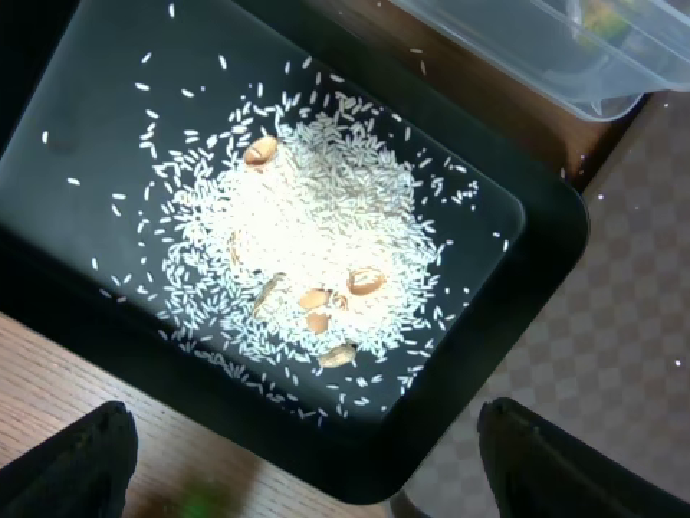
how far left-right is the black tray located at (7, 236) relative to the hand
(Unit: inches) Roughly is fine. Number only. Use signs: + is left. 6
If the end effector travels 3 inches straight along where it's pointed, does it stop short of the black tray? (Y/N) Y
